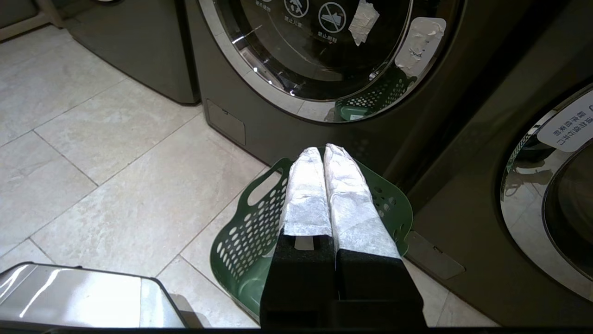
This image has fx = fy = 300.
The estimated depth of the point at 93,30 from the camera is 108 cm.
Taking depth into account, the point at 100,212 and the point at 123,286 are 42 cm apart.
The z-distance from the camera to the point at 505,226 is 61 cm.
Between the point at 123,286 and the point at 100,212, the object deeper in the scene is the point at 100,212.
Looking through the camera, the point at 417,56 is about 51 cm away.
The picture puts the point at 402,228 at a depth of 64 cm.
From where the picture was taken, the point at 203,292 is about 77 cm away.
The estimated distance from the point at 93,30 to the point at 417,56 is 115 cm.
